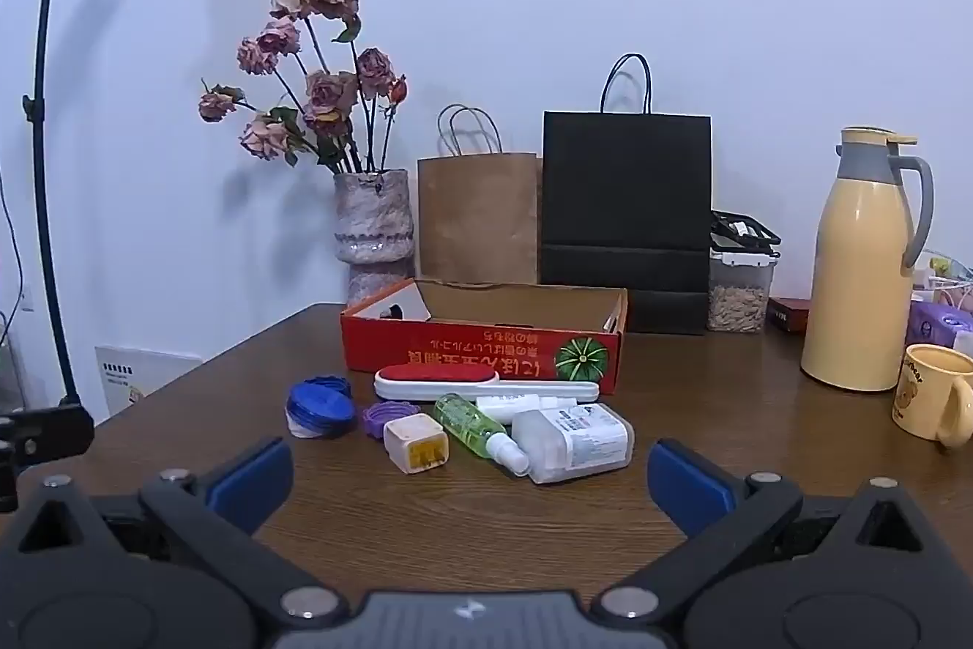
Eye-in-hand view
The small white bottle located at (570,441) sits 40.2 centimeters from the camera.
